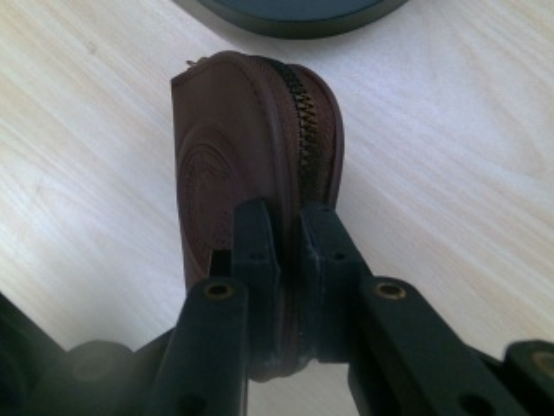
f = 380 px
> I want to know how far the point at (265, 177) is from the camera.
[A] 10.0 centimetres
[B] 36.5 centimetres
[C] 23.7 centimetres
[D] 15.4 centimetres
[A] 10.0 centimetres
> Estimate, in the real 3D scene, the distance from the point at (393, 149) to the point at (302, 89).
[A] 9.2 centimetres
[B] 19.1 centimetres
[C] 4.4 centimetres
[A] 9.2 centimetres
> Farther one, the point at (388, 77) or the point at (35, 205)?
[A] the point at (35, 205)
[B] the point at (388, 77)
[A] the point at (35, 205)
